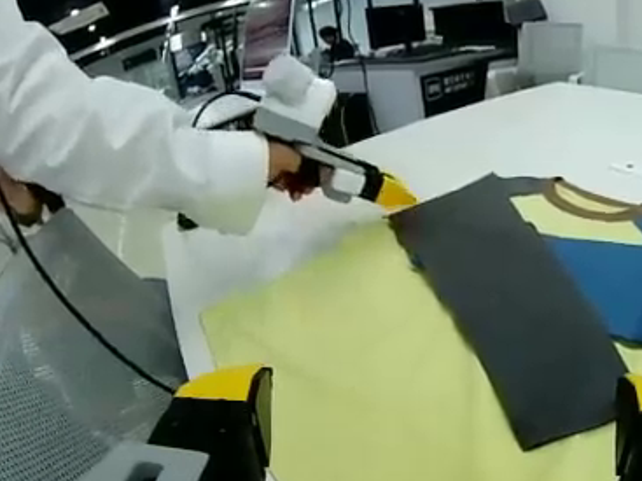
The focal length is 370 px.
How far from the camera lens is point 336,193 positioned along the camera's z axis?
35.3 cm

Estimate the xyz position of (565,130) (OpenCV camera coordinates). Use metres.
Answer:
(0.442, -0.203, 0.547)

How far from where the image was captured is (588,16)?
157.2 cm

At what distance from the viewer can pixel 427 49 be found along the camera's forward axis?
2.50 metres

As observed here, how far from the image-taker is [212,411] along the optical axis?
0.09 metres

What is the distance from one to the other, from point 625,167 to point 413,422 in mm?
460

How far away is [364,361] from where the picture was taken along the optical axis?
261mm

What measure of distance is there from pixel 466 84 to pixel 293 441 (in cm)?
239.9

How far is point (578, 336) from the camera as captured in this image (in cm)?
20.2

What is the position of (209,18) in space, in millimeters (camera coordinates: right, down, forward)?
(-2066, -3413, 5026)

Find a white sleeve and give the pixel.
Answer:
(95, 156)

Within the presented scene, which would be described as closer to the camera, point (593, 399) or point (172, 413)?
point (172, 413)

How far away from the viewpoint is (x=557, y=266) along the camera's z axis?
26.5cm

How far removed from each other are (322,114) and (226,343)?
223 millimetres

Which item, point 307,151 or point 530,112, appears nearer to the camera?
point 307,151

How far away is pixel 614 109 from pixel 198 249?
889mm

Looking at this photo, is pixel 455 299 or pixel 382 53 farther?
pixel 382 53

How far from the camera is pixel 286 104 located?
1.043 ft
